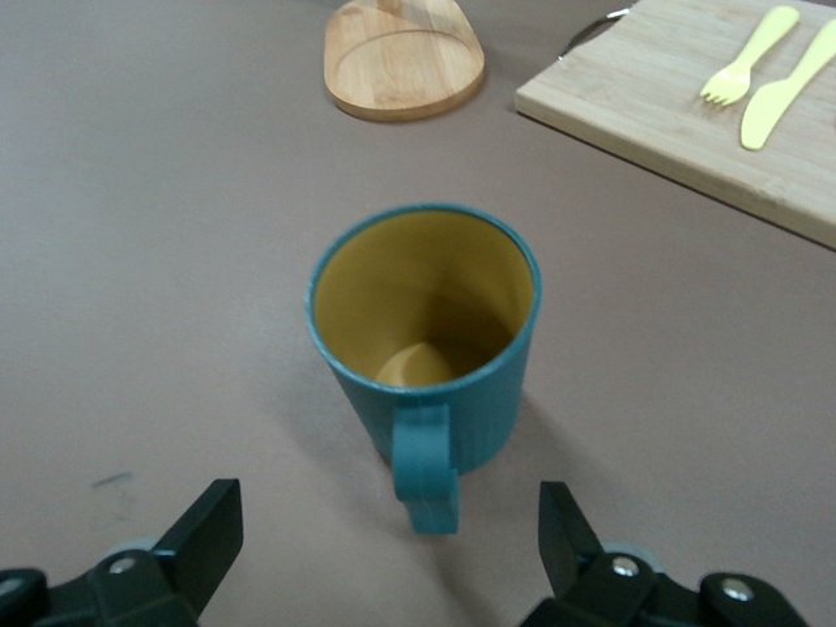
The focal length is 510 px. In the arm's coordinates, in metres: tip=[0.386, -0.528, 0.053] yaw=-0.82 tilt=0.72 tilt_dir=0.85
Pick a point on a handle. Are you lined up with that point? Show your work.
Handle: at (423, 464)
Spot straight below the gripper: (413, 552)
Gap right in the picture ≈ 0.012 m
Gap up in the picture ≈ 0.009 m
Picture right, in the arm's axes = (cos(yaw), sin(yaw)) = (cos(-0.82), sin(-0.82)) = (0.682, -0.731)
Picture up, in the arm's axes = (-sin(yaw), cos(yaw)) = (0.731, 0.682)
Move = gap right × picture right + gap up × picture up = 0.012 × (0.682, -0.731) + 0.009 × (0.731, 0.682) = (0.015, -0.003) m
New position = tip + move = (0.386, -0.528) + (0.015, -0.003) = (0.401, -0.531) m
Distance to move = √(0.015² + (-0.003)²) = 0.015 m
Lined up (within 0.02 m)? 0.015 < 0.02, so yes
